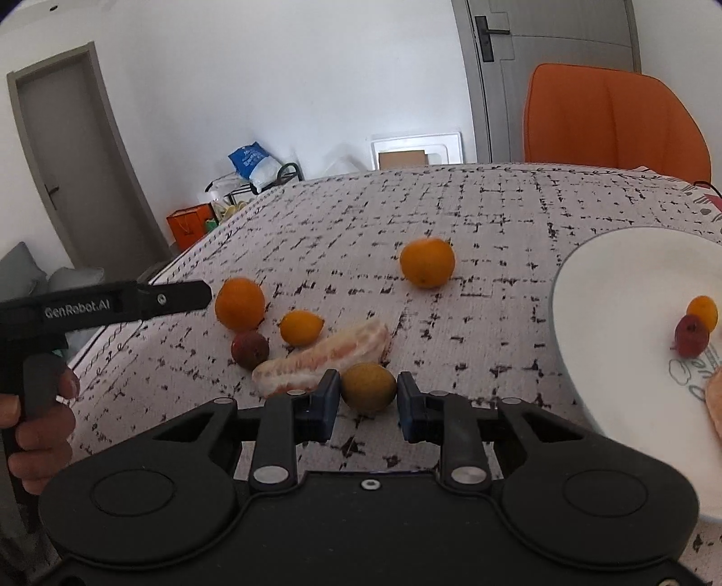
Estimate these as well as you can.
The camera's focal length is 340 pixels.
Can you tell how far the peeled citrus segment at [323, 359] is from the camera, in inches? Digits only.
7.1
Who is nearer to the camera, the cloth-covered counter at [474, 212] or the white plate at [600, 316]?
white plate
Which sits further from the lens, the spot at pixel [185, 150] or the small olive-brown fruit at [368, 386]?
spot at pixel [185, 150]
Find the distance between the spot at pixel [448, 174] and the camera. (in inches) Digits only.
16.3
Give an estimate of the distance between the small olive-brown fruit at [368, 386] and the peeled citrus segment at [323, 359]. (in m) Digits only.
0.058
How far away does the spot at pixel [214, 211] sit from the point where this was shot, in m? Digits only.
1.968
